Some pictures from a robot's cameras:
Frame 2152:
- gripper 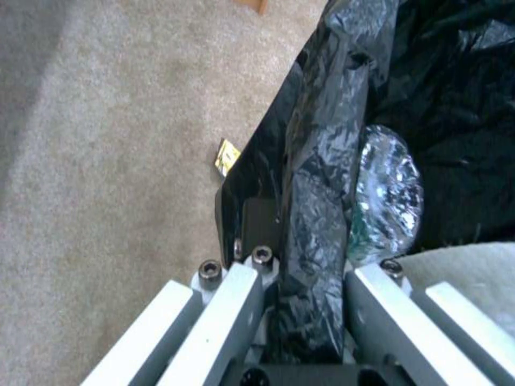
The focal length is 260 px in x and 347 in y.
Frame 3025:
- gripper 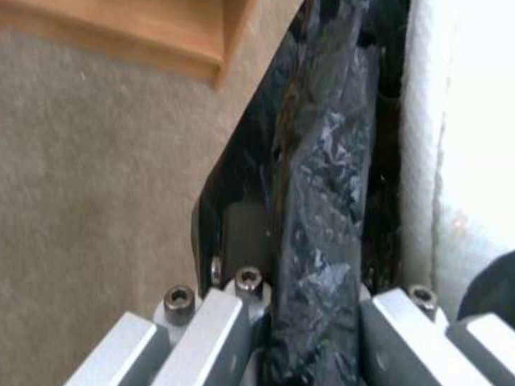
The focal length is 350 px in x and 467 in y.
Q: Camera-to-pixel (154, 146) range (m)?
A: Approx. 0.595m
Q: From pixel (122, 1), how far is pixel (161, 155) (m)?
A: Approx. 0.202m
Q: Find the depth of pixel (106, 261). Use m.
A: Approx. 0.509m
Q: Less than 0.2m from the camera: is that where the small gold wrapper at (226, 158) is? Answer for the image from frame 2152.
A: Nope
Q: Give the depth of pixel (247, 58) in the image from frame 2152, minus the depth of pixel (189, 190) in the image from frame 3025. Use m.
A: 0.104m
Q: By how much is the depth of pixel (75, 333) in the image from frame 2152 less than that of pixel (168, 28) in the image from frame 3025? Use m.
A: 0.159m
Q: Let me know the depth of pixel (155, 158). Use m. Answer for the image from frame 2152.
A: Approx. 0.555m
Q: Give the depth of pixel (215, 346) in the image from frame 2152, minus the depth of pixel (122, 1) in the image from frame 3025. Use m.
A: -0.505m
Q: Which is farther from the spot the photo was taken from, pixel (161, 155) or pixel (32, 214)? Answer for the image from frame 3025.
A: Pixel (161, 155)
